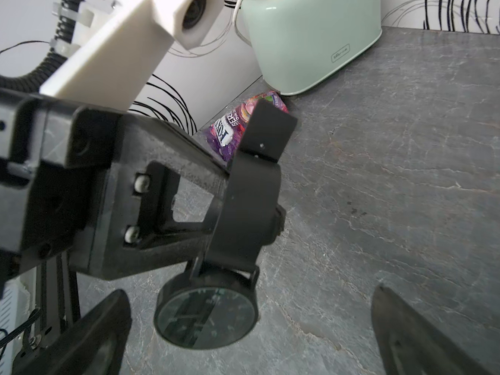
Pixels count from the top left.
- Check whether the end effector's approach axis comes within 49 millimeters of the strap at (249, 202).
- yes
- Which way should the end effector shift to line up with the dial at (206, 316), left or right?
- left
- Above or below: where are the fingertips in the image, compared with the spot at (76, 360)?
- above
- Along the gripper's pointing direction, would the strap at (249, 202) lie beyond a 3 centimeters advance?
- no
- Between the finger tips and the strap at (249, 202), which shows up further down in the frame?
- the finger tips
